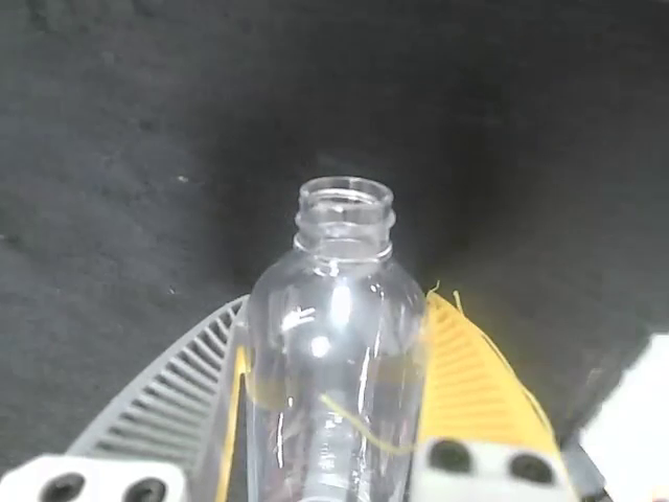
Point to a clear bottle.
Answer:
(337, 355)

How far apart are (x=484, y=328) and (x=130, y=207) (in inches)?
4.05

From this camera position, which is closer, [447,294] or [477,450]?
[477,450]

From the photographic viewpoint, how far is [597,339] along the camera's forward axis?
147 millimetres

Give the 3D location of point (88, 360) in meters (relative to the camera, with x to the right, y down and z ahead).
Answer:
(-0.063, 0.031, 0.129)

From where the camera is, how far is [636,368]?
155mm

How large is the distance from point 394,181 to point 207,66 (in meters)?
0.049

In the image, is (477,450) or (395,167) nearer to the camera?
(477,450)

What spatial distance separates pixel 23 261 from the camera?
0.376ft

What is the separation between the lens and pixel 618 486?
18.4 cm

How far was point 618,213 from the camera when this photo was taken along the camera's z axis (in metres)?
0.127

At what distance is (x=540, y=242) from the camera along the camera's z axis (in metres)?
0.128

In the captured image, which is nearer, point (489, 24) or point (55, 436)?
point (489, 24)

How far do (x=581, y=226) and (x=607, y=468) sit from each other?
108 millimetres

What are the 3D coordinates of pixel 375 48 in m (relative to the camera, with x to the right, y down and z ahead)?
(0.011, -0.041, 0.100)

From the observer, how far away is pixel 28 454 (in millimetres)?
145

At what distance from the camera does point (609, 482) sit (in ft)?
0.596

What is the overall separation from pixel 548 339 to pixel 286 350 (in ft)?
0.283
